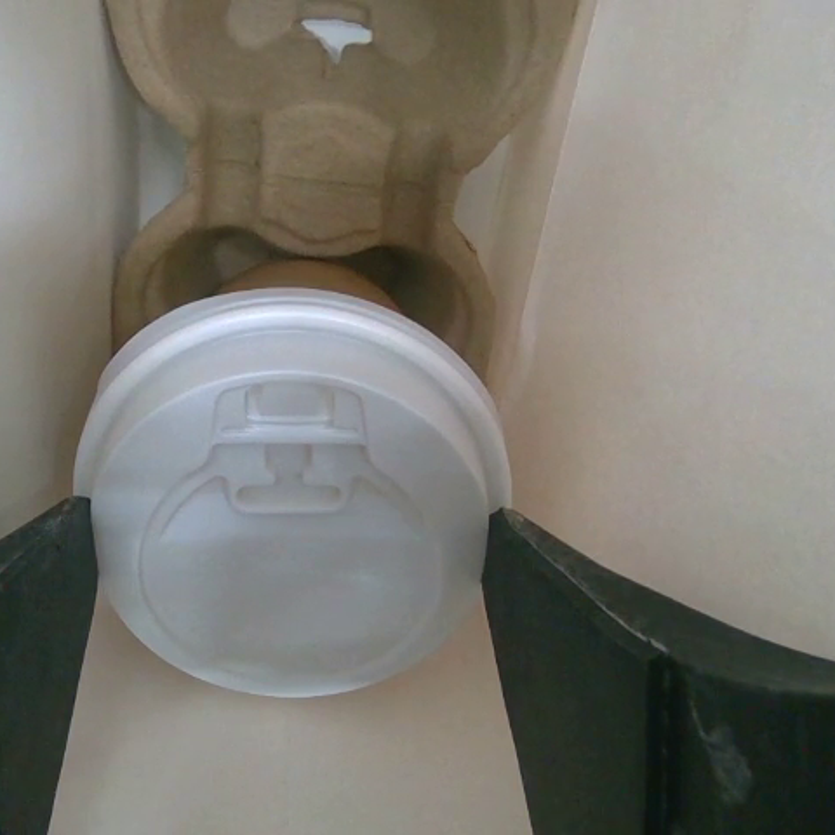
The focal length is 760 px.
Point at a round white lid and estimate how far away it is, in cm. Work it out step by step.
Position in the image: (291, 465)
Opposite edges: (85, 430), (485, 552)
Apparent span = √((485 − 85)² + (552 − 430)²) = 418 px
True span ≈ 7.6 cm
Depth = focal length × true span ÷ apparent span = 760 × 7.6 ÷ 418 = 13.8 cm
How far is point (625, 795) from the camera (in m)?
0.083
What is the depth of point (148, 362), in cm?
13.1
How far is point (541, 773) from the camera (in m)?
0.111
